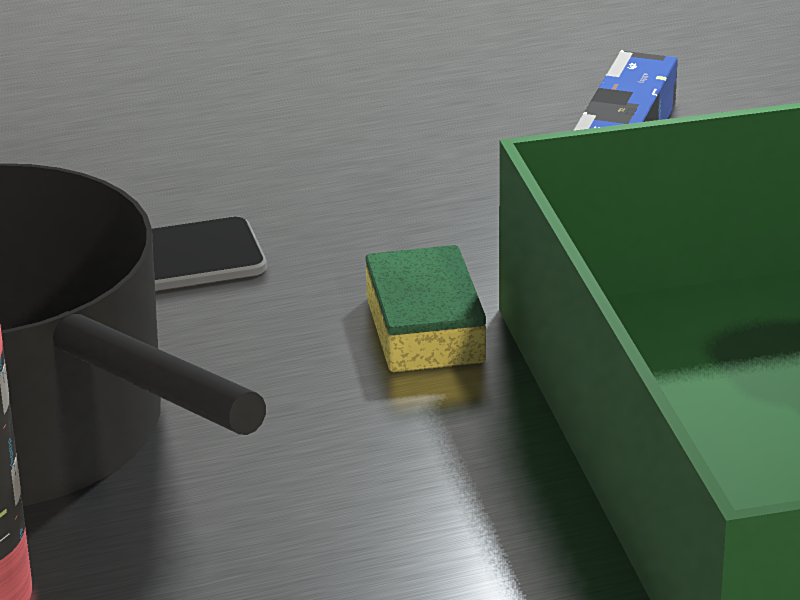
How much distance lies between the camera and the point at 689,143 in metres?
1.446

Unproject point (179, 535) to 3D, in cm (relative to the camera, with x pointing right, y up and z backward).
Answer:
(-12.0, -12.8, -128.6)

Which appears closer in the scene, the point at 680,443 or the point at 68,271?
the point at 680,443

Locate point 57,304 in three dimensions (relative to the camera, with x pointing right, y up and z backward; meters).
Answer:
(-0.212, -0.003, -1.457)

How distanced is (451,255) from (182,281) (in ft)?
0.576

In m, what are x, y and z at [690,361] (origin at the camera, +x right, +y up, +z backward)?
(0.175, -0.037, -1.422)

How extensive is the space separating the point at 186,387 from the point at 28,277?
31.6cm

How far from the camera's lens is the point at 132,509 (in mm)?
1307

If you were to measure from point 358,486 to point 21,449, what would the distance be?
18.8cm

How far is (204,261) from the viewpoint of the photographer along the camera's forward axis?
152.6 centimetres

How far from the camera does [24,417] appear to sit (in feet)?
4.205

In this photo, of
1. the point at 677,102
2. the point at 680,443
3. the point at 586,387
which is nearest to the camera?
the point at 680,443

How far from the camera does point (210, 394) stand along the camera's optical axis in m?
1.151

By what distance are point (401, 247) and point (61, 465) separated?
335 mm

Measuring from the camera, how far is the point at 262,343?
145.4 centimetres

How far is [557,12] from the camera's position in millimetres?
1874

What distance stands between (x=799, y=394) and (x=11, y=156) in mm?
608

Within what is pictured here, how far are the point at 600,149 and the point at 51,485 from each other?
1.283ft

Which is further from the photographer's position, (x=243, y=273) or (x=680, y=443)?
(x=243, y=273)

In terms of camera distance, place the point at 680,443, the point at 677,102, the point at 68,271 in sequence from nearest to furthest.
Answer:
the point at 680,443 → the point at 68,271 → the point at 677,102

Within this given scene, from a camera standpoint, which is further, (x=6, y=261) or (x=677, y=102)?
(x=677, y=102)

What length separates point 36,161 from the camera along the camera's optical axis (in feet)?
5.477

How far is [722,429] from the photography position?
135.9 centimetres
